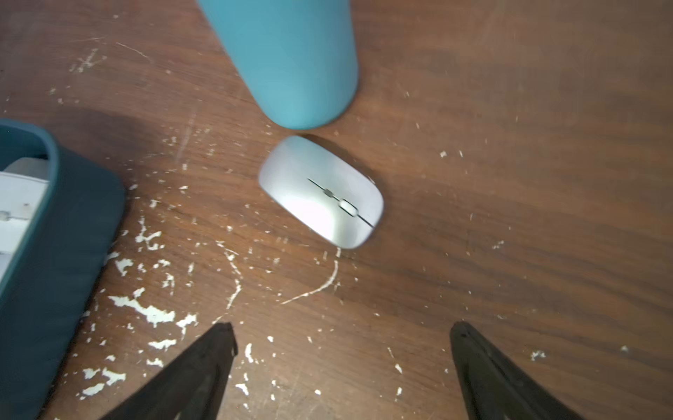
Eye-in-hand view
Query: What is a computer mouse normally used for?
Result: It is used to move the pointer and click on things on a computer screen.
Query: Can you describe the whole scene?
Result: A brown wooden surface with scratches and chipped, pale patches fills the view, and a white or silver mouse lies near the middle. A smooth light blue object stands at the top, and part of a dark teal container with pale items inside is at the left edge. Two dark, blurry gripper fingers reach in from the bottom.
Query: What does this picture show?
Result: A pale computer mouse sits on a worn brown wooden surface, with a light blue object behind it, a dark teal container to the left and two dark gripper fingers at the bottom edge.
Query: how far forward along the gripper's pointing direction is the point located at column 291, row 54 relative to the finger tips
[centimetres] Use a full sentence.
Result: Only counting the approach direction, the point located at column 291, row 54 is forward of the fingertip plane by 11.4 cm.
